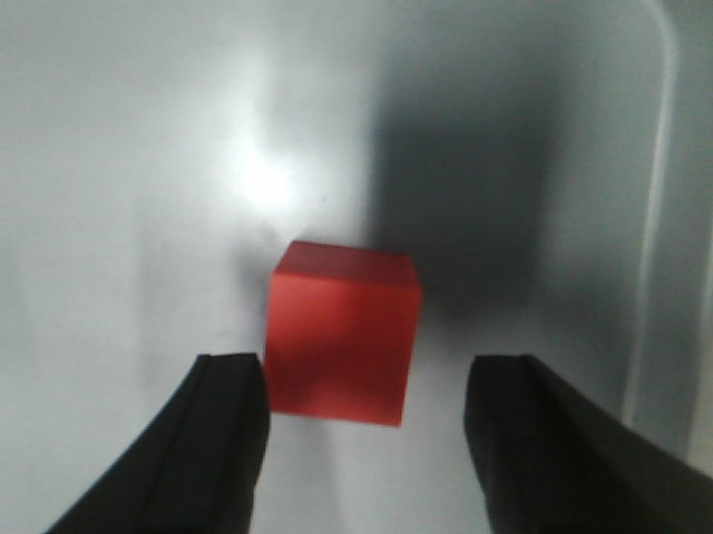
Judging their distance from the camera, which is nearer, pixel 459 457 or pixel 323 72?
pixel 323 72

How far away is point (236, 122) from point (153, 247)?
0.151ft

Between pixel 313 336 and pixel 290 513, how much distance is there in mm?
88

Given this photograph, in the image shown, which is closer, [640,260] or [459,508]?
[640,260]

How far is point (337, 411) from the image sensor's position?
0.440 feet

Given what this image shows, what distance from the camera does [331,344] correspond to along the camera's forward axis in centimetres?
13.1

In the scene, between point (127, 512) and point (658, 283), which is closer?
point (127, 512)

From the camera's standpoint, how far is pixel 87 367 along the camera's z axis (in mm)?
176

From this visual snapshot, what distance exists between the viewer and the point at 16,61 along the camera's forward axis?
0.511ft

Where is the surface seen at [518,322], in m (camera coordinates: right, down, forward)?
(0.050, 0.023, 0.170)

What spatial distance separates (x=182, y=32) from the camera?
0.153 metres

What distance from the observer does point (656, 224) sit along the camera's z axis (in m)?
0.164

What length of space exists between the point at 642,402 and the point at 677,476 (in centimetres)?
11.3

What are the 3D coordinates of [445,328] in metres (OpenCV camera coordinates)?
(0.028, 0.025, 0.172)

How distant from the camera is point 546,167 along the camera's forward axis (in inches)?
6.29

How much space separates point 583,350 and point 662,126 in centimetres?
6.9

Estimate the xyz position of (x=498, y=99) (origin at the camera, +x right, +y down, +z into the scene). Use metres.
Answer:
(0.040, -0.042, 0.156)

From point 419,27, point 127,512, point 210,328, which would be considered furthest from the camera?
point 210,328

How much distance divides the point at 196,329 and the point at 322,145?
69 millimetres

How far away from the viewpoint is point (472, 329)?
17.2cm

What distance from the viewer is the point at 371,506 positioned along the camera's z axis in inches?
7.32

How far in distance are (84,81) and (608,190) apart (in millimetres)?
152

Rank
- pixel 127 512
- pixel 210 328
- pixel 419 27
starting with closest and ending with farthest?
pixel 127 512
pixel 419 27
pixel 210 328
